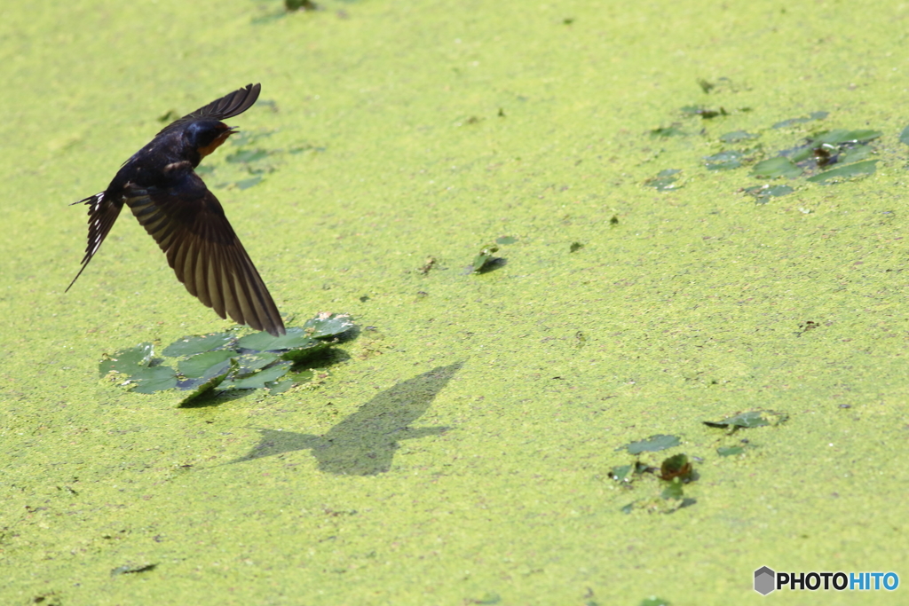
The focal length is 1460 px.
Q: Can you tell if the floating green leaf located at (x=750, y=420) is closer to the camera than the floating plant clump located at (x=227, y=361)? Return JSON.
A: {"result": true}
Q: What is the distance between the surface at (x=753, y=142) and the flying bird located at (x=188, y=214), measured point to point in cm? Return JSON.
A: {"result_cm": 45}
Q: How much distance separates the camera from the flying bird in cm? Return JSON.
A: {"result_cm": 98}
Q: Can you estimate how far the floating plant clump located at (x=227, y=361) is from the floating green leaf located at (x=750, y=420) in cm? Return JSON.
A: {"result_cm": 37}
Q: What's the spatial distance between the surface at (x=618, y=195) and the surface at (x=378, y=141) in cm? Return JSON.
A: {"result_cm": 25}
Q: What's the camera's distance to the surface at (x=618, y=195) in cm? Return JSON.
A: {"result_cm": 112}
Q: Work out how far the surface at (x=574, y=89) is from the camera's viewpoint. [cm] Return JSON.
A: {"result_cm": 128}
